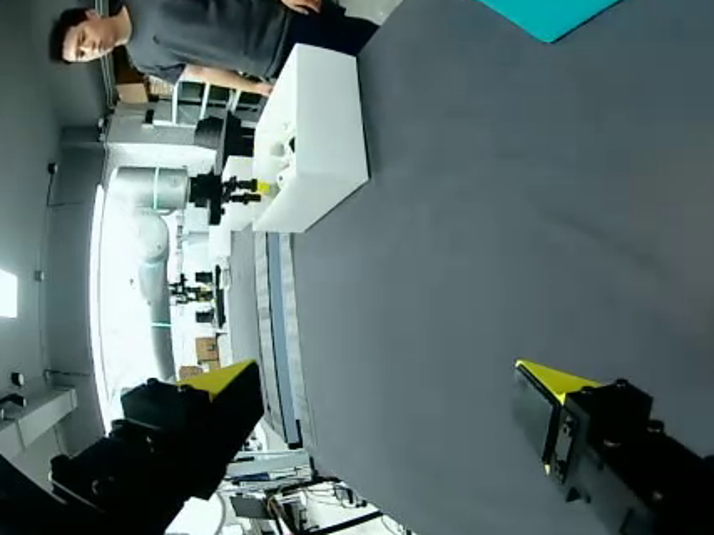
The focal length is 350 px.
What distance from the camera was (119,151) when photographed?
163.02 inches

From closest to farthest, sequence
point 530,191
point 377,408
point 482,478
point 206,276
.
point 530,191
point 482,478
point 377,408
point 206,276

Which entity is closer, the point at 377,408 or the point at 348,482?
the point at 377,408

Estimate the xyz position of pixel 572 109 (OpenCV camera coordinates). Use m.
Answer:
(0.209, -0.152, 0.270)

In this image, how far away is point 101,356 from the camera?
146.27 inches

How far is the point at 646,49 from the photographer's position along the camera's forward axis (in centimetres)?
18.4

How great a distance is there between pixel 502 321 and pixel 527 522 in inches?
10.49

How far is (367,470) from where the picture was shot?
67.1cm

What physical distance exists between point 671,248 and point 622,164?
8.6 cm

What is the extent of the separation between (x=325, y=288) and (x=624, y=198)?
66.5 cm

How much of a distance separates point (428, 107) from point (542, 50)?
0.205 metres

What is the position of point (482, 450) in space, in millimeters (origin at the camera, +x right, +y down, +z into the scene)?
(155, 240, 388)

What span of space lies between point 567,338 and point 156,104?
5635mm

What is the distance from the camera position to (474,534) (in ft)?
1.267

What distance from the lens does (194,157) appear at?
4.626 meters

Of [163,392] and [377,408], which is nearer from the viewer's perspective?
[163,392]

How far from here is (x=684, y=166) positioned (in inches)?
7.02

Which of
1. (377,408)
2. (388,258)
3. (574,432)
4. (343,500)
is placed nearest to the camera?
(574,432)

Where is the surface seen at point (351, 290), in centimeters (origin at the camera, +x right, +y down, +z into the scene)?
(-1.0, 4.5, 69.7)

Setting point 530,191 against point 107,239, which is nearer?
point 530,191

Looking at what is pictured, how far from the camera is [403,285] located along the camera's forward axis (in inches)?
21.22

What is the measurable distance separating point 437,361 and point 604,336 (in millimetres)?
250

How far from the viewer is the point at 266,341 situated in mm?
1435
